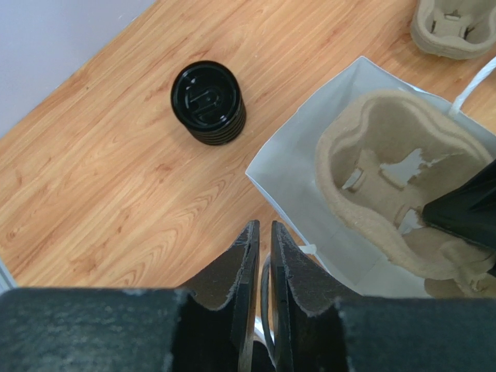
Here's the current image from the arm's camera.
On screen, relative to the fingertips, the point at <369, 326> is lower.
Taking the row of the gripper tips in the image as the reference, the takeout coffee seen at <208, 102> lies above it.
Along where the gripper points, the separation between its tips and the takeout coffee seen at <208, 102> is 0.29 meters.
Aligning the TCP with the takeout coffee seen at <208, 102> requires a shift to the left.
